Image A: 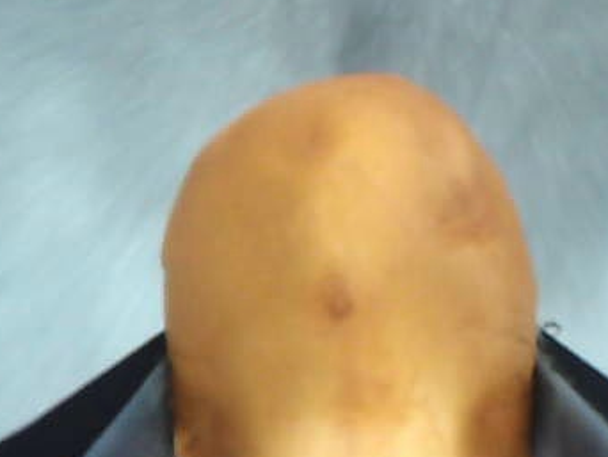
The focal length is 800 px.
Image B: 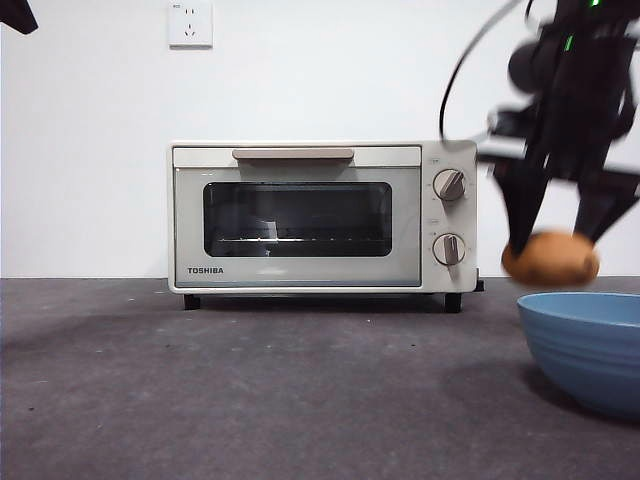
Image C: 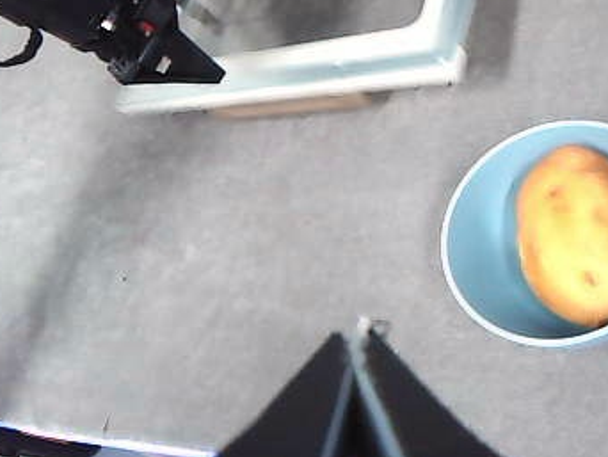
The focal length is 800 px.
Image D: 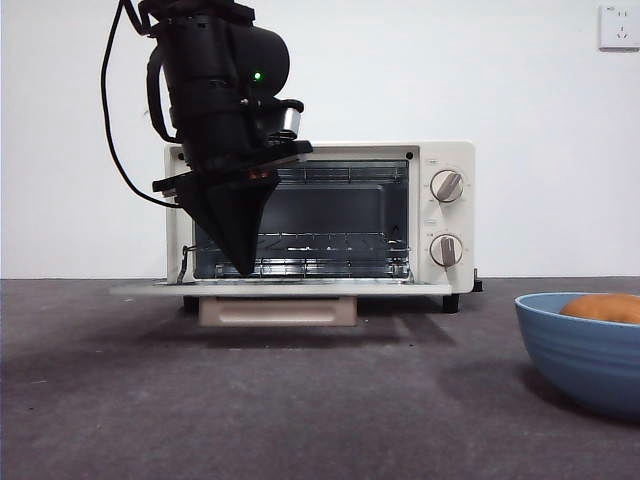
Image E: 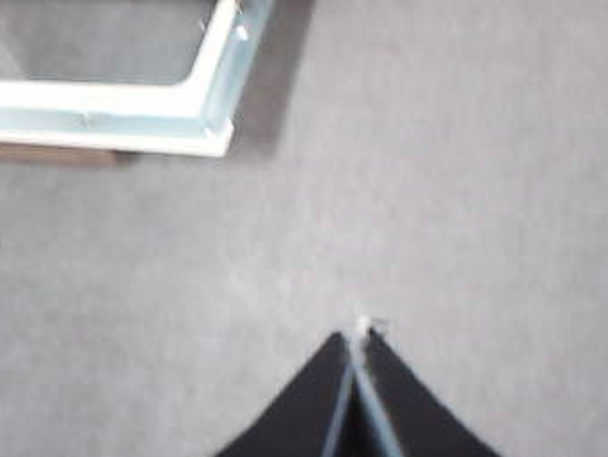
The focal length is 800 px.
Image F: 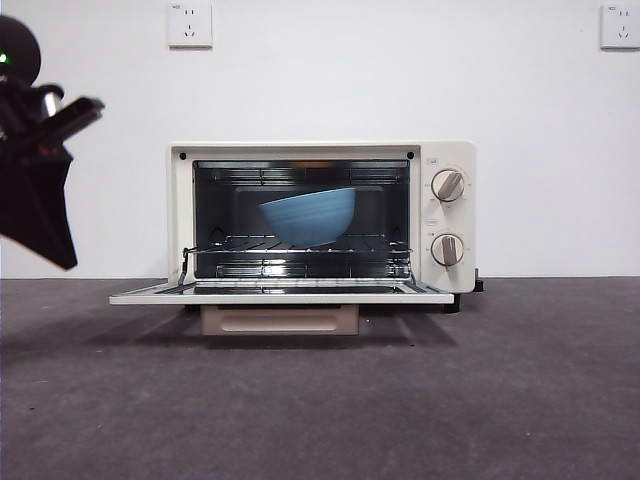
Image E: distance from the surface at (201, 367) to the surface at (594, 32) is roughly 299 mm
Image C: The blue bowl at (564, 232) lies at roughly 379 mm from the camera.
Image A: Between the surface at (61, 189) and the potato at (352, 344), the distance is 128 mm.
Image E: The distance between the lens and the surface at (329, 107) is 485 mm.
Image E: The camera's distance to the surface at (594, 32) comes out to 469 mm.
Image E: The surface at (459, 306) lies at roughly 406 mm from the camera.
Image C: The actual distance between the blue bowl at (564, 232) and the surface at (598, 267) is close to 23 mm.
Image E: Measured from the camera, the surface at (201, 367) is 420 mm away.
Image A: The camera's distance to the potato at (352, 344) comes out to 97 mm.
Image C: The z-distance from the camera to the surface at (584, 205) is 379 mm.
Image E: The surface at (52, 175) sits 504 mm from the camera.
